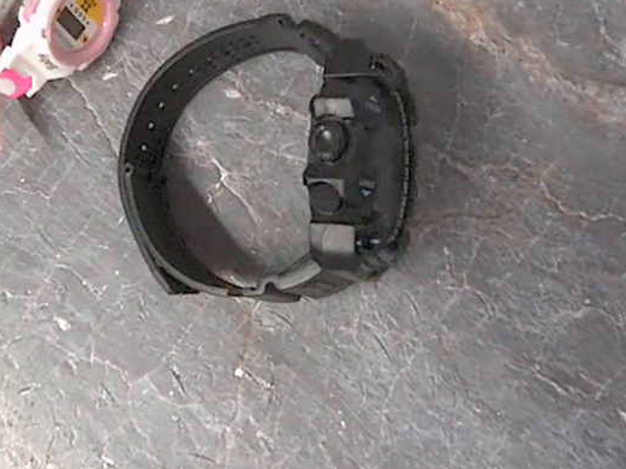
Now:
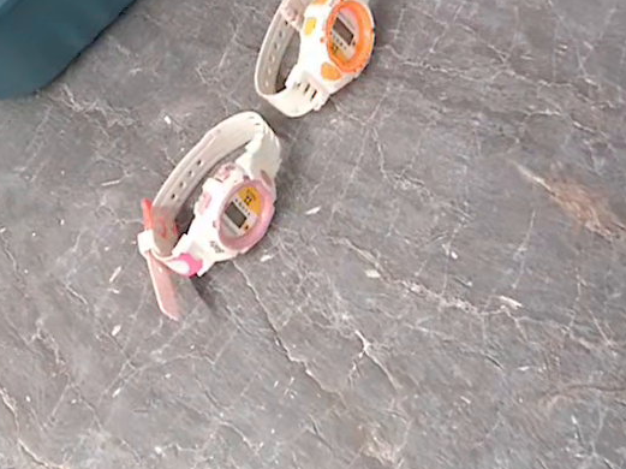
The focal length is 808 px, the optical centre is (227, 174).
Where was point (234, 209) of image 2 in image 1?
[69, 17]
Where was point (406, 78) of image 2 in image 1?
out of view
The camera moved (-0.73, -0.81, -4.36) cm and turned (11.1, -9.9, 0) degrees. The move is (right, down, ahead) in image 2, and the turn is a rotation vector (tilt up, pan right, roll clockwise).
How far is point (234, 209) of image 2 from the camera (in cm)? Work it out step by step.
In image 1: (69, 17)
Lens distortion: small, but non-square pixels can throw off triangulation
Depth by eye ≈ 29.7 cm
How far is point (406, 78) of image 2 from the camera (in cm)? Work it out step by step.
In image 1: out of view, so can't triangulate
Depth by eye ≈ 31.4 cm
